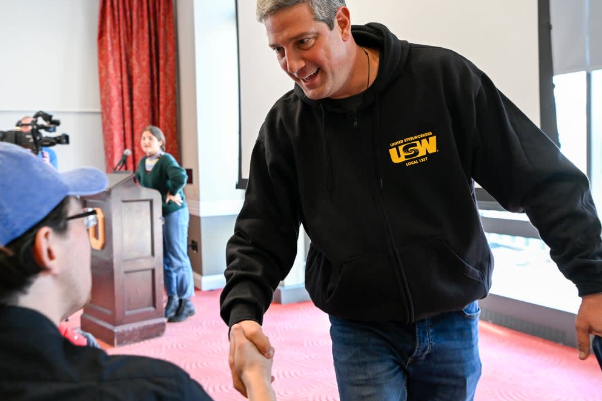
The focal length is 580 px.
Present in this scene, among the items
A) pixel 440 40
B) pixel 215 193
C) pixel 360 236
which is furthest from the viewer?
pixel 215 193

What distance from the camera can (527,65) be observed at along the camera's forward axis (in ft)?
7.24

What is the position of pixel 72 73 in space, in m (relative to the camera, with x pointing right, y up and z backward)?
(-2.18, 1.21, -5.49)

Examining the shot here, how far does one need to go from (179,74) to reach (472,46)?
12.1ft

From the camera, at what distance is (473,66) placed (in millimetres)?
1291

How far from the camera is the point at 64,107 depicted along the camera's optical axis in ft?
17.9

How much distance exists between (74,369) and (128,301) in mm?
3141

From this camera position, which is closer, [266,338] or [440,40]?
[266,338]

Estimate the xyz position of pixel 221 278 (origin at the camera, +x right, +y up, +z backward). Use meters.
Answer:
(-0.71, -0.70, -5.16)

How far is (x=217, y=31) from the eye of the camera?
16.6 ft

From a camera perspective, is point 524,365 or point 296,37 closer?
point 296,37

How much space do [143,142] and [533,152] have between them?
337 centimetres

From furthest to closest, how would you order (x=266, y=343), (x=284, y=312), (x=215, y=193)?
(x=215, y=193) → (x=284, y=312) → (x=266, y=343)

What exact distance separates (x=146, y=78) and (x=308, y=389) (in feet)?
12.1

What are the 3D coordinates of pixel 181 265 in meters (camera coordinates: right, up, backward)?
(-0.86, -0.47, -4.16)

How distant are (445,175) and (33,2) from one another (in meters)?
5.22

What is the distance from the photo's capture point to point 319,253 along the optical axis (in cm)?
135

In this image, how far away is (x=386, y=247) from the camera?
47.9 inches

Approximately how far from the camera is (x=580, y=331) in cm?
115

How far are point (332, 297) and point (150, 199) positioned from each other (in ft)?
8.64

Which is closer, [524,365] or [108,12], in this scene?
[524,365]

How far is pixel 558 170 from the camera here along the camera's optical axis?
119 cm

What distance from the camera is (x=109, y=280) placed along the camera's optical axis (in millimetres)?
3621
